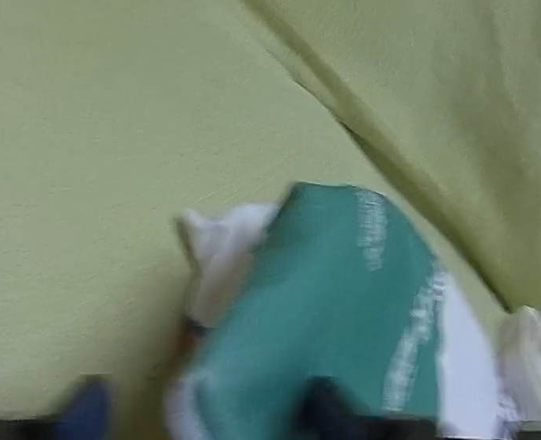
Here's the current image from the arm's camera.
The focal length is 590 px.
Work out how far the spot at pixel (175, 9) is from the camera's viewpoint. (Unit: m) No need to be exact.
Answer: 0.51 m
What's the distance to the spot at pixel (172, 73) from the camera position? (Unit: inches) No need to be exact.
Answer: 17 in
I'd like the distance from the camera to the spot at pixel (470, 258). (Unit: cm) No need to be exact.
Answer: 63 cm
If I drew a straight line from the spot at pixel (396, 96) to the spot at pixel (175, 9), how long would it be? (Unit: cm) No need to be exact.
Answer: 24 cm
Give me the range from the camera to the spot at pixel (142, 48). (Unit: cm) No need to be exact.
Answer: 43 cm
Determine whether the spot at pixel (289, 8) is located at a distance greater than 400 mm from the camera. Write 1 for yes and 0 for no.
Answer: 1
